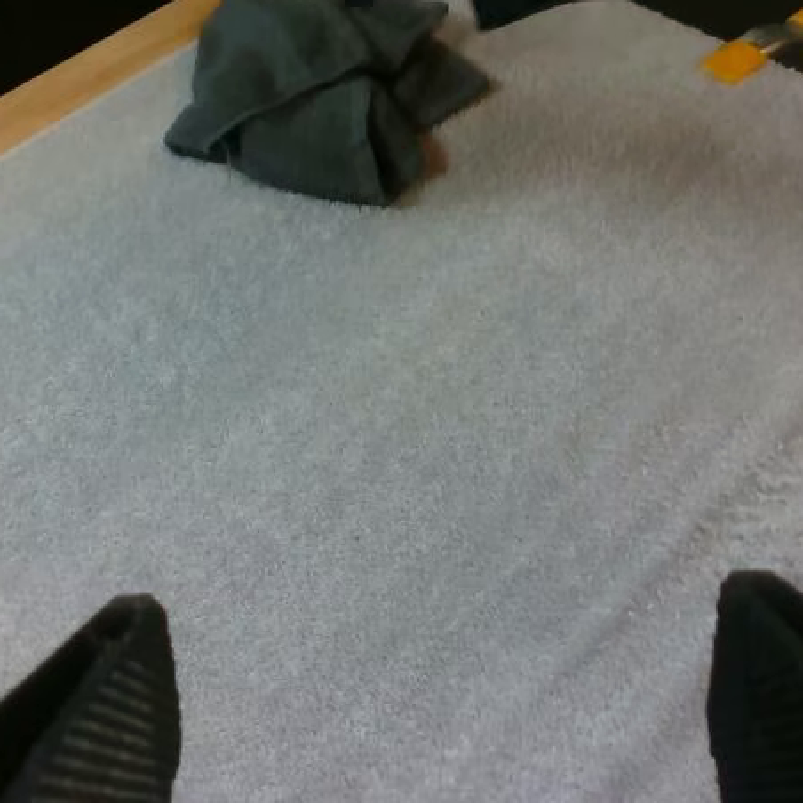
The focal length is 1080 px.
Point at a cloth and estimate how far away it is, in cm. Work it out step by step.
Position in the image: (315, 93)
Edge pixels: (199, 41), (439, 121)
Apparent size = sqrt((439 - 199)^2 + (121 - 41)^2) = 253 px
Physical size ≈ 15.9 cm
Distance from the camera = focal length * physical size / apparent size = 1080 * 15.9 / 253 = 67.9 cm
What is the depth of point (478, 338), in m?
0.528
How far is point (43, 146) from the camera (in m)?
0.625
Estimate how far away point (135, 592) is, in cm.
44.5
